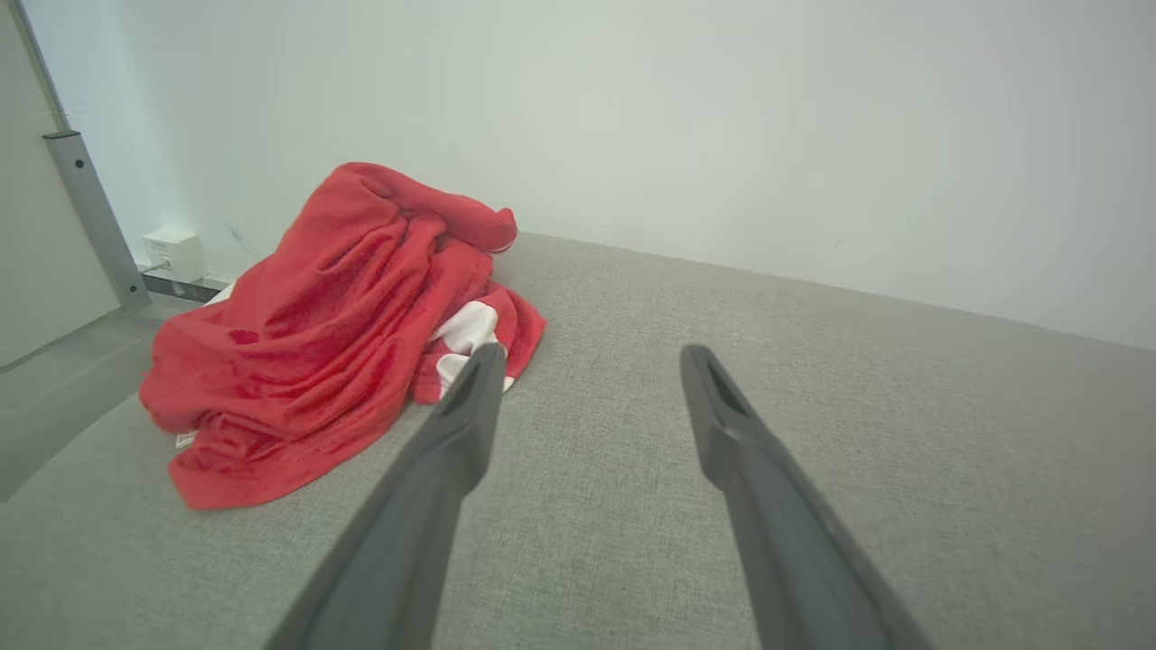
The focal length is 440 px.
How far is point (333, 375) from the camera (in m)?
0.239
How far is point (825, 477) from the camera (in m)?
0.239
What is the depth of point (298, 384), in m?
0.235
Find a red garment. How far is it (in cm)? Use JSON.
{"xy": [291, 364], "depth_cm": 23.1}
